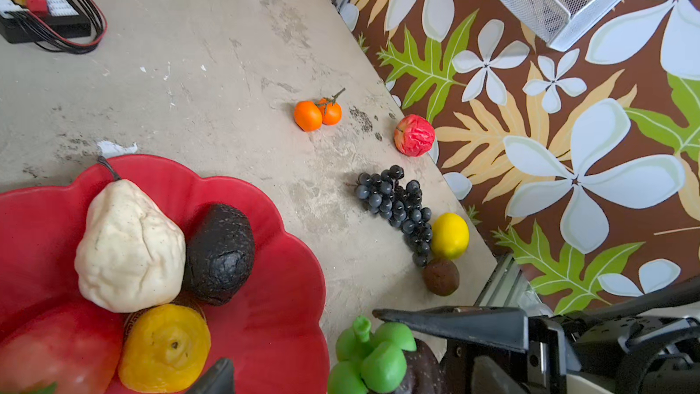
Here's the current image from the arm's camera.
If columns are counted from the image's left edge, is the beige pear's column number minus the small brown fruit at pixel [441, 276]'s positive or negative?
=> negative
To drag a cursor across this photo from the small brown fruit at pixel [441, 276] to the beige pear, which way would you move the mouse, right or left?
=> left
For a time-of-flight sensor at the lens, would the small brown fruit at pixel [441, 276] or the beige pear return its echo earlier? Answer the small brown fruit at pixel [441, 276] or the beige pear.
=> the beige pear
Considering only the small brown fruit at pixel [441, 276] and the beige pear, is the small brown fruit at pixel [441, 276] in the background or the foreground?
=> the background
